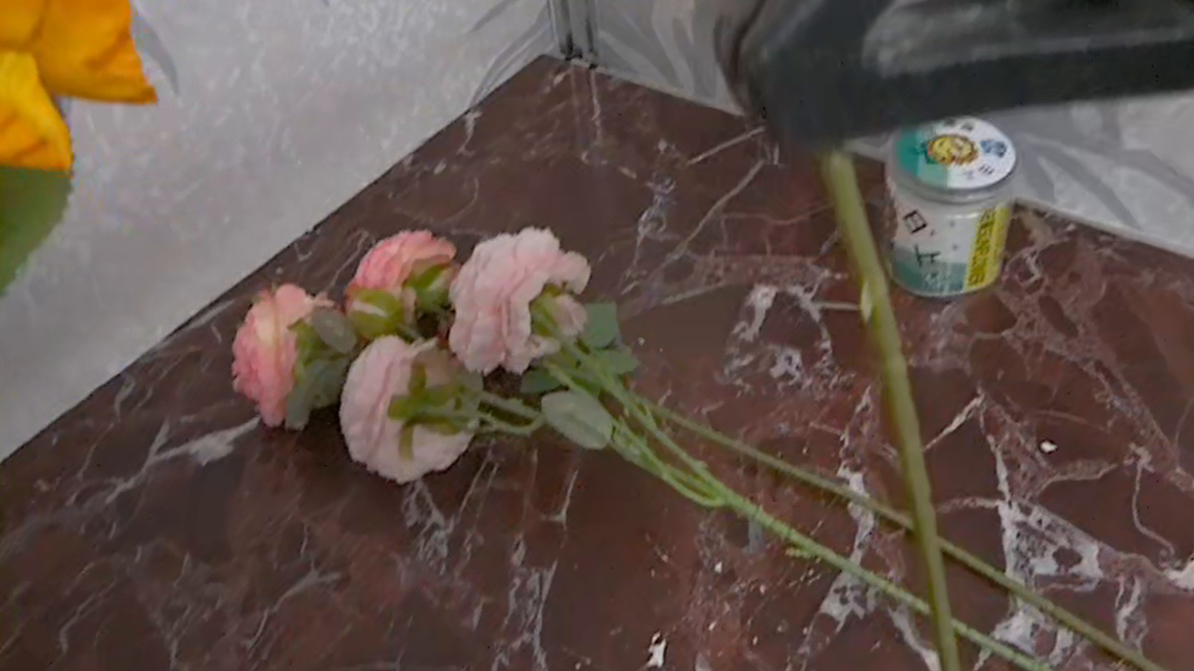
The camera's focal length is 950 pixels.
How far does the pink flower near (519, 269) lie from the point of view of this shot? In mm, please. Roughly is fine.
Its depth is about 501 millimetres.
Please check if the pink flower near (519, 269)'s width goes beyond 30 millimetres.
Yes.
